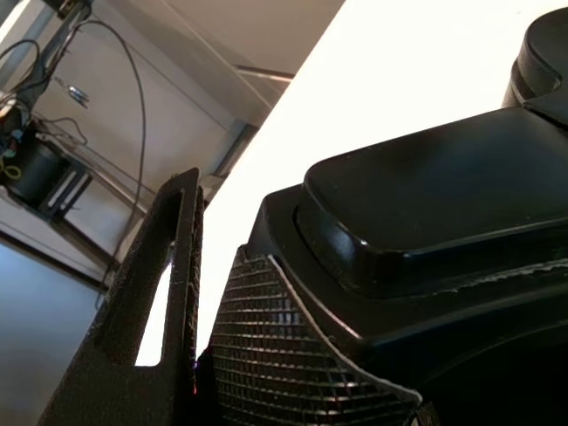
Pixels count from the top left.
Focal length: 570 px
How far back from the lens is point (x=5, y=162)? 108cm
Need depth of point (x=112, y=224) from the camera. 144cm
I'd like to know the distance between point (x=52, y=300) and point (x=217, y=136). 68cm
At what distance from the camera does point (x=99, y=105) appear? 140cm
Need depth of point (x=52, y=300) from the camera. 159cm
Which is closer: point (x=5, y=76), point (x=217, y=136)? Point (x=5, y=76)
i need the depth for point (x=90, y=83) 136cm
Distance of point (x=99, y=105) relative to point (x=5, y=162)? 37cm
